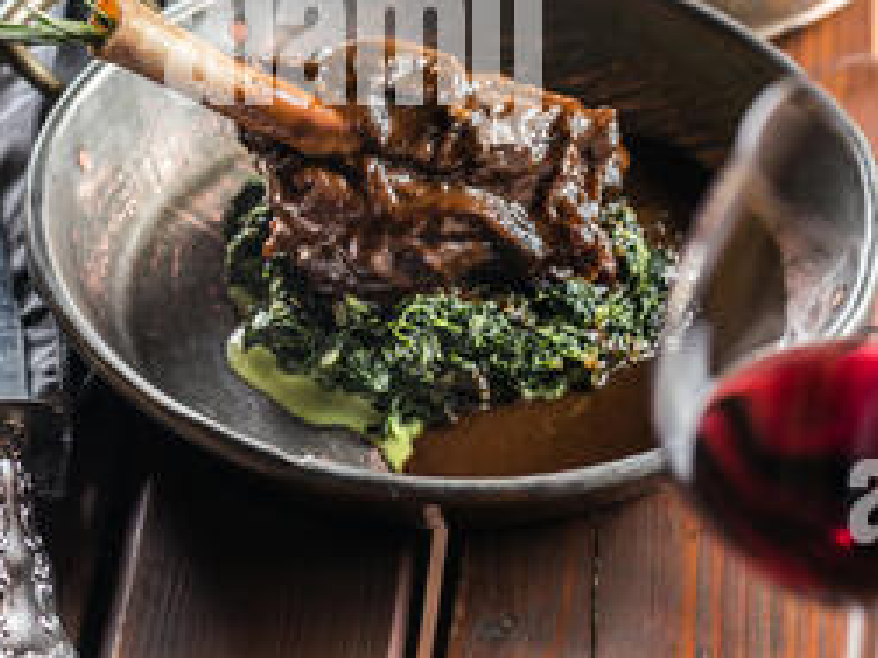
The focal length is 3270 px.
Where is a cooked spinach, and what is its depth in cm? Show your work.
Position in the image: (435, 334)
Opposite edges: (232, 344), (659, 327)
Span in the image = √((659 − 232)² + (344 − 327)²) = 427 px
True span ≈ 13.9 cm
Depth = focal length × true span ÷ span in the image = 3270 × 13.9 ÷ 427 = 106.4 cm
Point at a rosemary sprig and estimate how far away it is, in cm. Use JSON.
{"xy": [47, 29], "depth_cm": 106.5}
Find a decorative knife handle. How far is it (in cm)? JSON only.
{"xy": [19, 579], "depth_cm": 101.5}
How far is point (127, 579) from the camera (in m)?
1.036
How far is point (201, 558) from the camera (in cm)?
103.9
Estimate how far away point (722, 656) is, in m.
1.010
